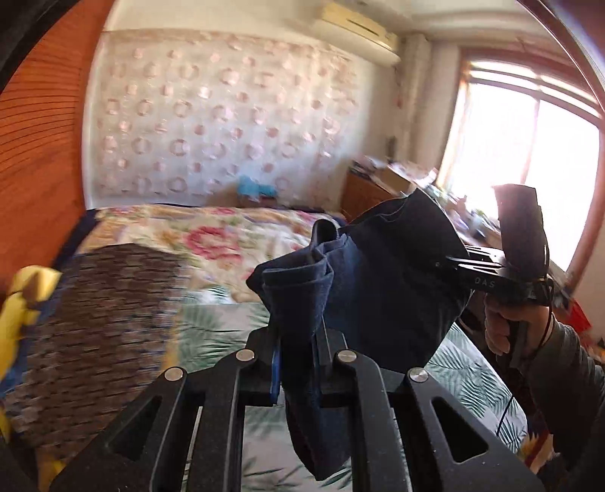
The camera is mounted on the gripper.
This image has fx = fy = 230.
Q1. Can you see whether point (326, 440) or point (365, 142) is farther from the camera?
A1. point (365, 142)

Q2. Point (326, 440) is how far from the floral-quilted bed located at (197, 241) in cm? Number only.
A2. 95.9

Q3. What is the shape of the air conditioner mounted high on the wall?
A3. The air conditioner has an elongated, box-like shape.

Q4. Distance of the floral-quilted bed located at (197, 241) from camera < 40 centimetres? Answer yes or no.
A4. no

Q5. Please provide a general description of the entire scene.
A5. The photo shows a bedroom with a bed covered in patterned bedding, a bright window on the right and an air conditioner mounted high on the wall. In the foreground, a black gripper holds a piece of dark blue cloth. At the right, a person's hand grips a black handheld device.

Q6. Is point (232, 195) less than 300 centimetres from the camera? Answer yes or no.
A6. yes

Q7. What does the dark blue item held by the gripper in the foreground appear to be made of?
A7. It appears to be made of fabric.

